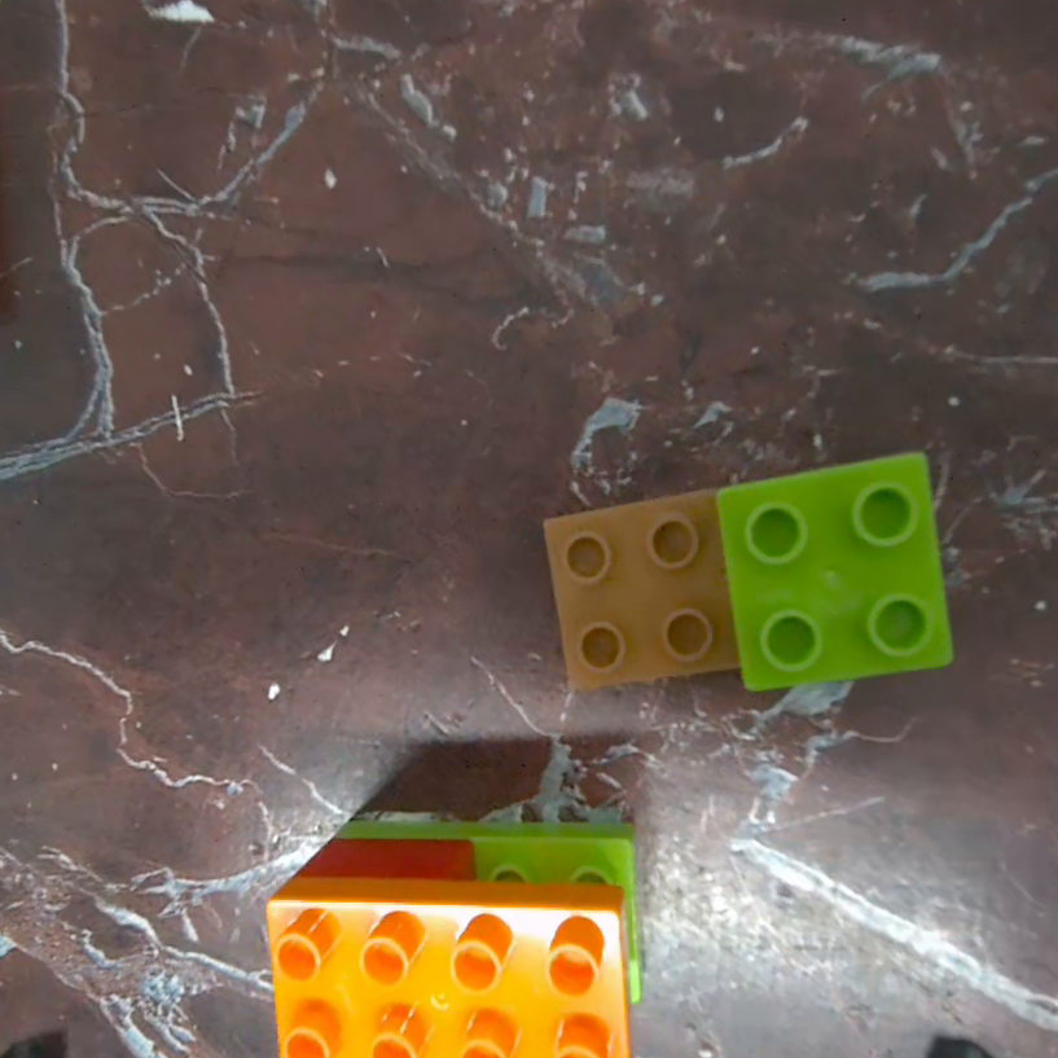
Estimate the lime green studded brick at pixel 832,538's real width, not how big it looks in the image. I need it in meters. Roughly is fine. 0.03
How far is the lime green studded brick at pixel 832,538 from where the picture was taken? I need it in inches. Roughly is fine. 5
